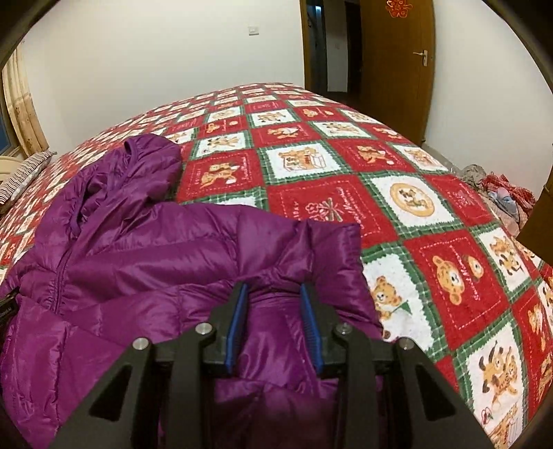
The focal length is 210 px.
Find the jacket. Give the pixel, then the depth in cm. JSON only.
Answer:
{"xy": [138, 249], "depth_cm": 12.6}

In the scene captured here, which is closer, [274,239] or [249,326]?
[249,326]

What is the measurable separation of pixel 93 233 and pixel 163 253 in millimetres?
91

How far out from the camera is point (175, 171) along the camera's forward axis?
22.2 centimetres

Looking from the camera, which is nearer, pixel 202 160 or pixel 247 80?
pixel 202 160

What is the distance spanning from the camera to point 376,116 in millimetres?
1849

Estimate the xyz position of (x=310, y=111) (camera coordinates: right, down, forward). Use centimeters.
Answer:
(8.3, -25.9, 37.8)

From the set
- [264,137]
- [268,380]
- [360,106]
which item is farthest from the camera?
[360,106]

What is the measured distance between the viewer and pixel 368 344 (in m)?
0.061

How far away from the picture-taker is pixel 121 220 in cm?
15.0

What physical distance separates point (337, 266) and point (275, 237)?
0.041m

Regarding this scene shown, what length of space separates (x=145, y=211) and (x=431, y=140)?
83.42 inches

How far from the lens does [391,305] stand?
0.361 ft

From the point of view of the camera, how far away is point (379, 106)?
68.25 inches

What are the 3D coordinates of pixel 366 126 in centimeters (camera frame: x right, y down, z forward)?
(17.6, -20.3, 32.4)

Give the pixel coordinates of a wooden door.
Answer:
[397, 66]

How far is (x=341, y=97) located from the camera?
3.004 meters

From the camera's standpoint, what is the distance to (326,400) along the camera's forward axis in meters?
0.066

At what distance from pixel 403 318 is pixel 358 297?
40 millimetres
